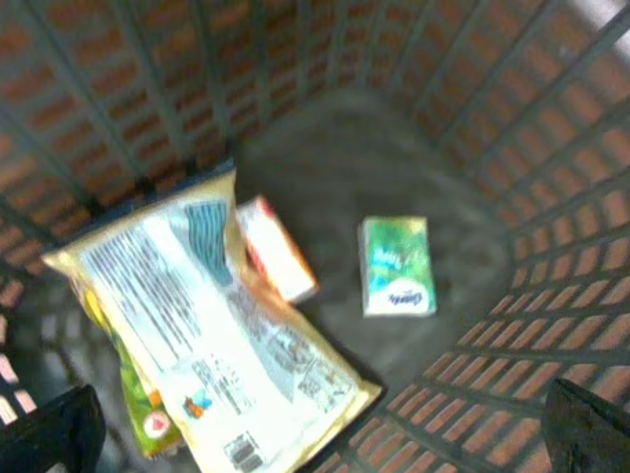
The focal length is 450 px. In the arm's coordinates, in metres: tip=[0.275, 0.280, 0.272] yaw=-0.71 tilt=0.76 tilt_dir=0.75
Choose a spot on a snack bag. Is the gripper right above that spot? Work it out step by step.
Snack bag: at (262, 392)
Spot straight below the gripper: (289, 394)
Offset right in the image ≈ -0.017 m
Offset up in the image ≈ 0.001 m
Image right, in the arm's axes = (cos(yaw), sin(yaw)) = (cos(-0.71), sin(-0.71)) = (0.758, -0.652)
Image up, in the arm's axes = (-sin(yaw), cos(yaw)) = (0.652, 0.758)
Move = offset right · image right + offset up · image up = -0.017 · (0.758, -0.652) + 0.001 · (0.652, 0.758) = (-0.012, 0.012) m
New position = tip + move = (0.275, 0.280) + (-0.012, 0.012) = (0.263, 0.292) m
Length of the move = √((-0.012)² + 0.012²) = 0.017 m
Lined up (within 0.02 m)? 0.017 < 0.02, so yes
